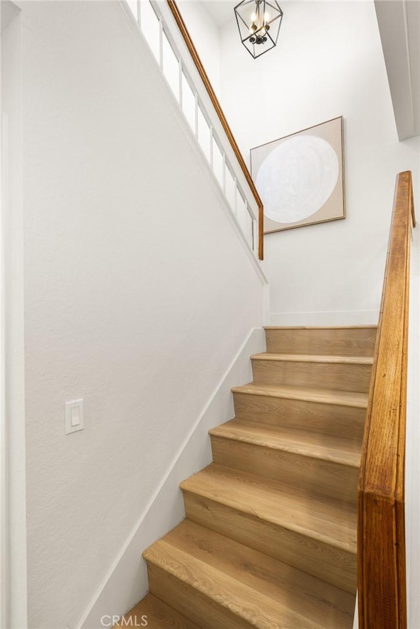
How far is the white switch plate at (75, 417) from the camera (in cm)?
123.1
